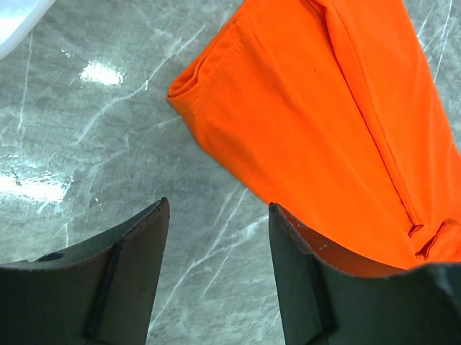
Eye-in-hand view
With the gripper as reference, the cloth @ (311, 97) sits to the right.
